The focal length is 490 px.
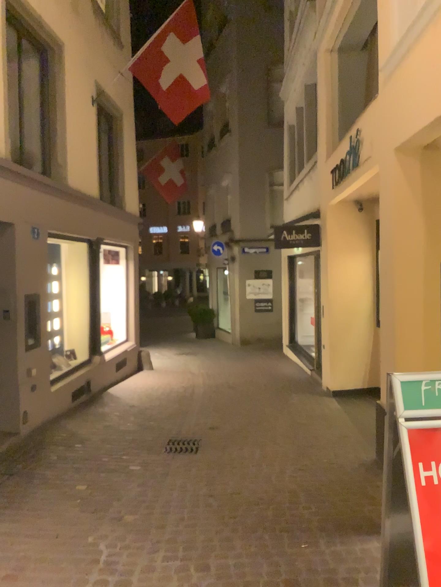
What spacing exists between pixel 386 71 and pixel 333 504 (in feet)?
11.4

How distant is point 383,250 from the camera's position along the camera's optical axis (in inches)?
167

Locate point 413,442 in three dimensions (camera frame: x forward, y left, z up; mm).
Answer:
(2029, -797, -641)

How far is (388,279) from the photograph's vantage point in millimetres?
4238

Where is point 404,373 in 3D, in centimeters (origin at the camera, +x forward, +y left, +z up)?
(213, -80, -37)

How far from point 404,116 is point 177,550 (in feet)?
10.9

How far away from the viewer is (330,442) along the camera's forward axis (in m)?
4.95

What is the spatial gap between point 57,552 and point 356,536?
1852 millimetres

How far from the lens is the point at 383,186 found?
4.19 metres

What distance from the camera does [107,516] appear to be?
3490 millimetres

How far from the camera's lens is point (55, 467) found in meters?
4.43

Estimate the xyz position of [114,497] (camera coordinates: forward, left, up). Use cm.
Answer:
(380, 81, -162)

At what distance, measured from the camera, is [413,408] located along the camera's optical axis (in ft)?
6.70

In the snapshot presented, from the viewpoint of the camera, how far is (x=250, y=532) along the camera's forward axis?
10.6ft

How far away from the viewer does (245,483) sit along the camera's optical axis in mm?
4023
